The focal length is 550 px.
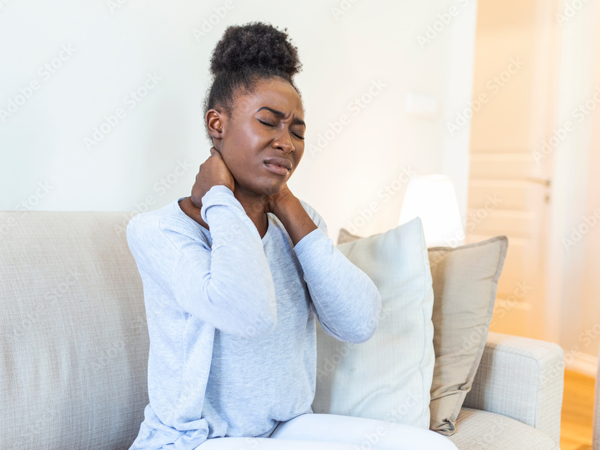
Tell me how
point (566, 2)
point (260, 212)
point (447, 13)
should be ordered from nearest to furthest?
point (260, 212) → point (447, 13) → point (566, 2)

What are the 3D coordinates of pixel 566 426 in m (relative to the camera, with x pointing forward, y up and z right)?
(2.29, -0.84, 1.12)

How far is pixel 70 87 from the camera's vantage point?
49.1 inches

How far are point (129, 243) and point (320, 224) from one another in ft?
1.29

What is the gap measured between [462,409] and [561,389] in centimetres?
24

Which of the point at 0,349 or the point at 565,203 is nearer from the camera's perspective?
the point at 0,349

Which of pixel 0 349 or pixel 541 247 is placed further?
pixel 541 247

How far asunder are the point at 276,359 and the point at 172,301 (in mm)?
194

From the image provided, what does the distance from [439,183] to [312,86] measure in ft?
1.85

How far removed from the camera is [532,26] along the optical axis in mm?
3136

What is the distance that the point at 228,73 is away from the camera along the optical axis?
3.11ft

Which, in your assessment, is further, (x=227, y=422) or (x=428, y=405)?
(x=428, y=405)

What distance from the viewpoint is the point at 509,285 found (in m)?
3.27

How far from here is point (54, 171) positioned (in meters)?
1.24

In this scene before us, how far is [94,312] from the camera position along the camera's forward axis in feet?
3.39

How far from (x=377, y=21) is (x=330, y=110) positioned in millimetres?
448

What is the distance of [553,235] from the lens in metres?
3.13

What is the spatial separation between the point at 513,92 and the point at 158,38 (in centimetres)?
246

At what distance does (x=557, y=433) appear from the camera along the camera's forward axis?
130cm

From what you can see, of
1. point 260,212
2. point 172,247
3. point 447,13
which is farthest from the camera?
point 447,13

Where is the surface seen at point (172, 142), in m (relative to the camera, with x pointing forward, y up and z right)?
(1.45, 0.22, -0.34)

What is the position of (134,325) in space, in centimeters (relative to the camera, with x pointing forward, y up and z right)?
(109, -20, -33)

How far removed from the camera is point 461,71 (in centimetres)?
248
